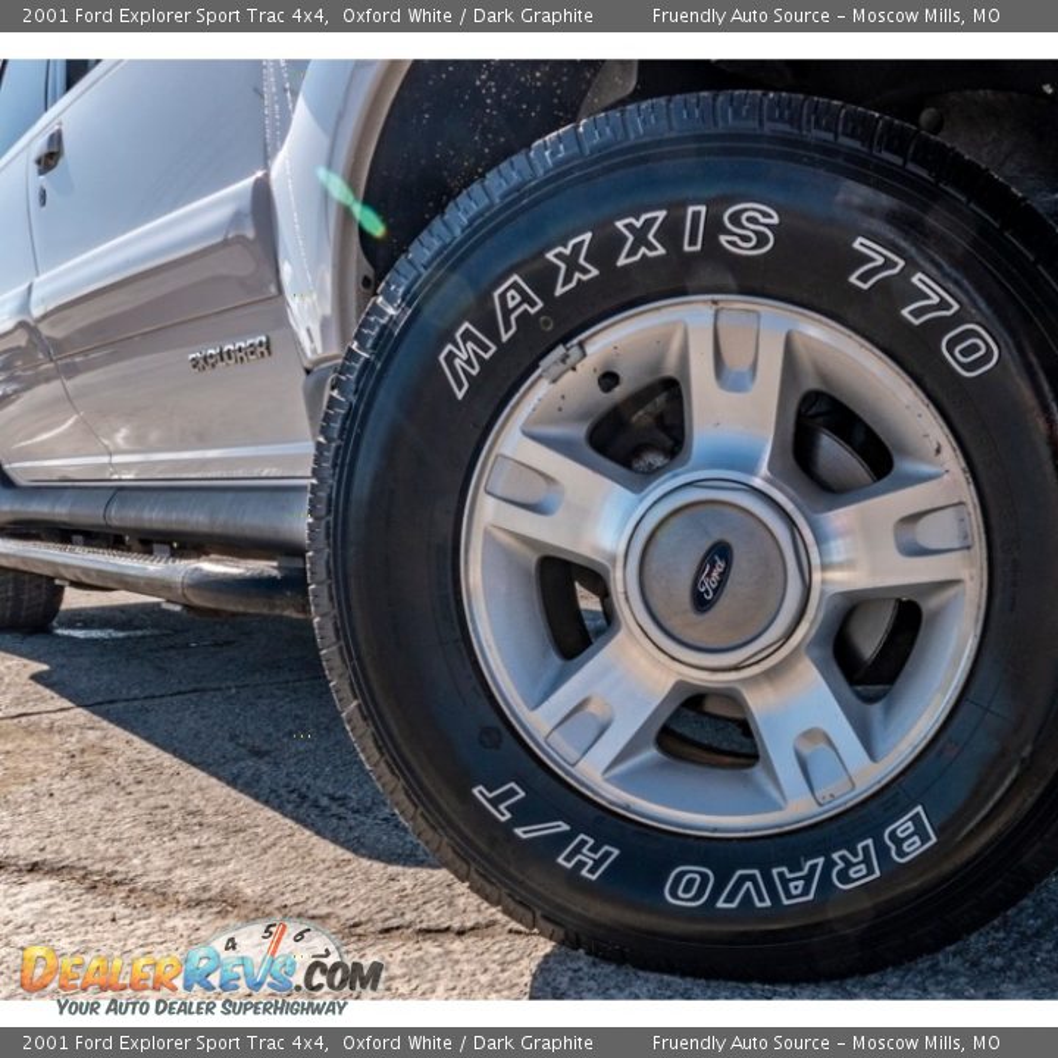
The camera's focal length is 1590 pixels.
Would the wheel center cap at pixel (x=716, y=575) go between two walls 0.3 m apart? Answer yes or no. Answer: Yes
Please report the distance between the lens and the wheel center cap at pixel (x=716, y=575). Answer: ~1.3 m
